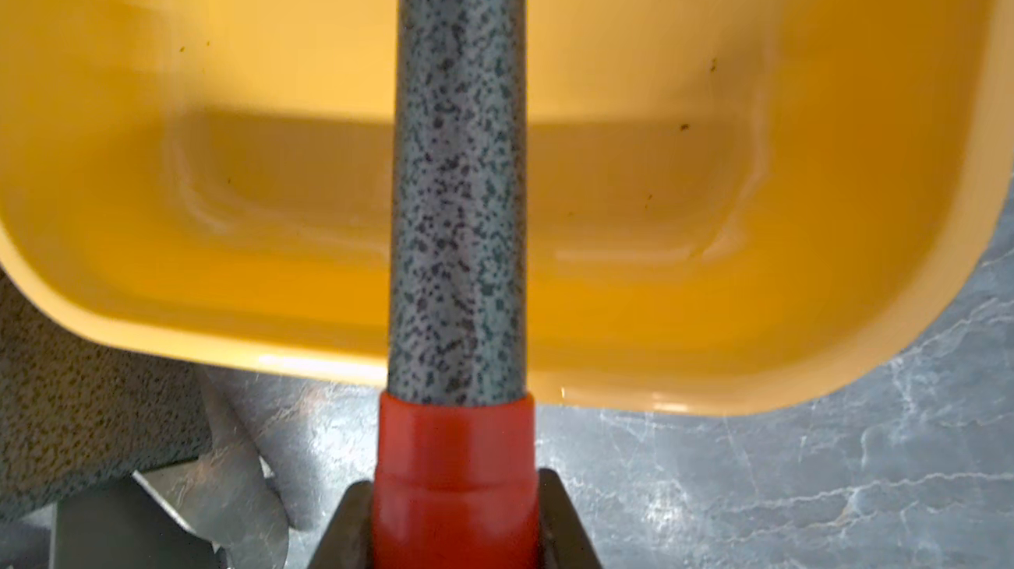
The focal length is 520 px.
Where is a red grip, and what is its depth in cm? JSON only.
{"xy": [455, 539], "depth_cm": 6.5}
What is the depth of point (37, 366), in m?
0.17
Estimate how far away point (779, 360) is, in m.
0.11
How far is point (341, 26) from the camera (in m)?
0.19
